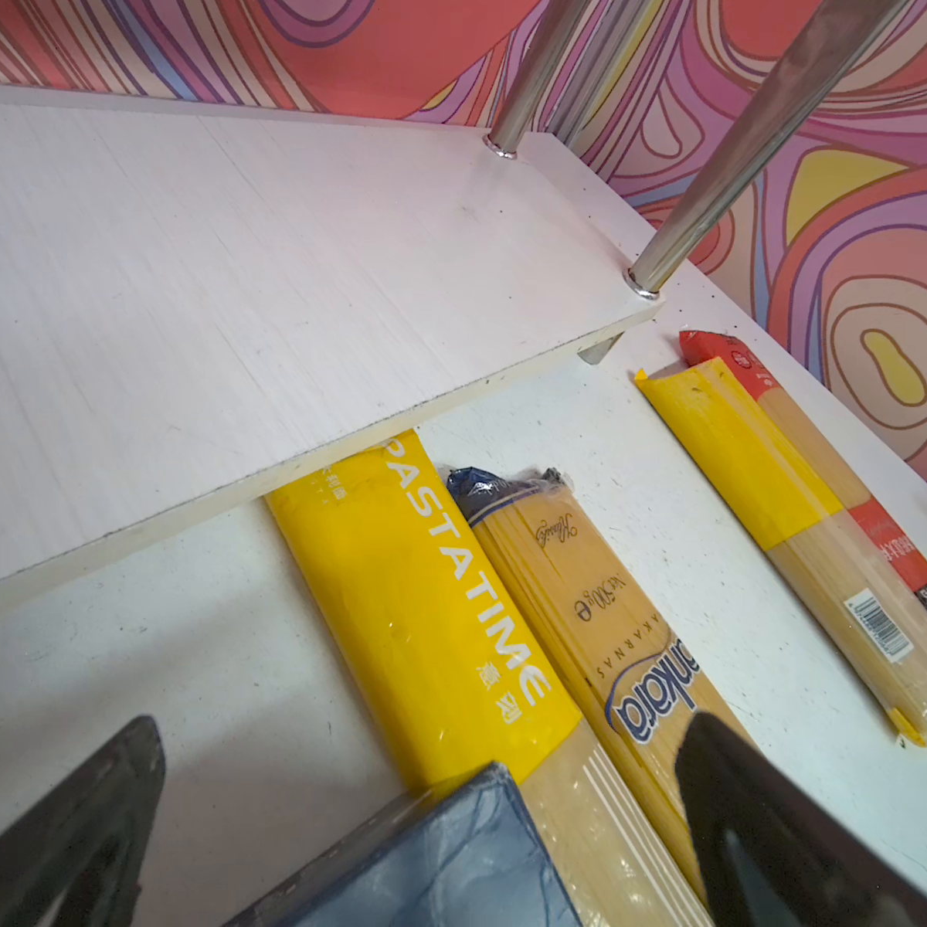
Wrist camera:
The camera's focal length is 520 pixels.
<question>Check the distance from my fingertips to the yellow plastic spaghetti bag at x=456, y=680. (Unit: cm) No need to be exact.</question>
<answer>11 cm.</answer>
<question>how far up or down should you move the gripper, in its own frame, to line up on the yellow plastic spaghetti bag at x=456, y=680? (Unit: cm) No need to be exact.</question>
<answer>Down 7 cm.</answer>
